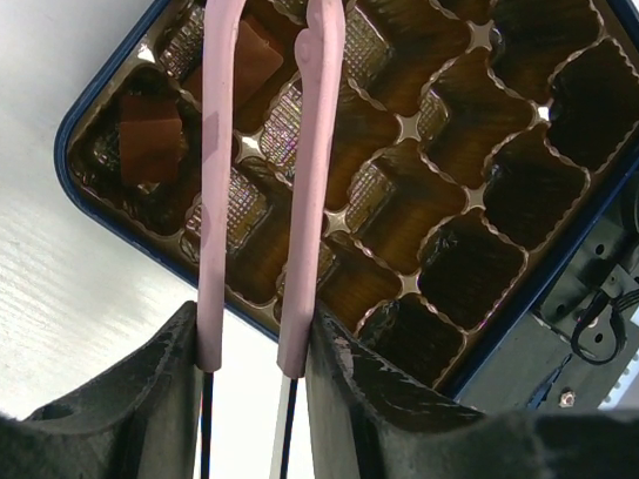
Question for the scene: gripper goes 7 inches ahead in its facing direction — is the tray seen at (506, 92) still beyond it?
[a] Yes [b] No
[b] No
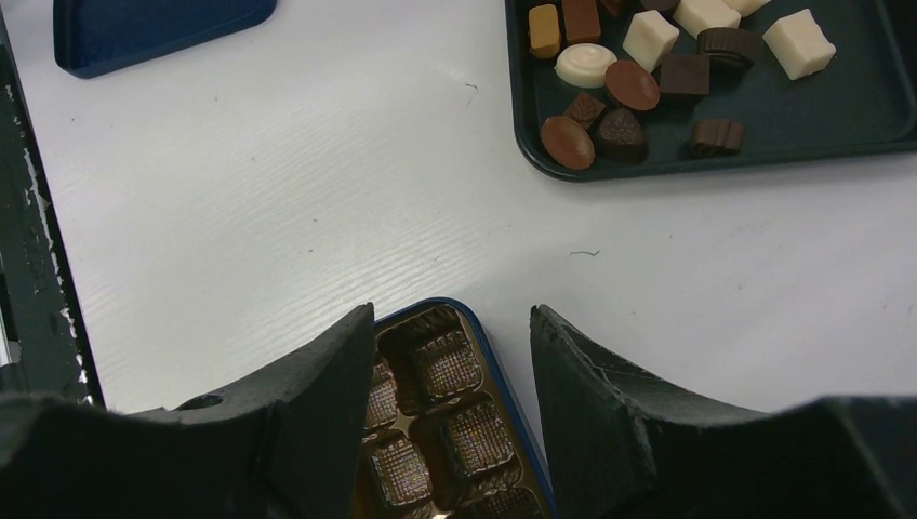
Question for the scene: gripper goes 4.3 inches ahead in its facing direction — is the tray seen at (841, 112) still beyond it?
[a] No [b] Yes
[b] Yes
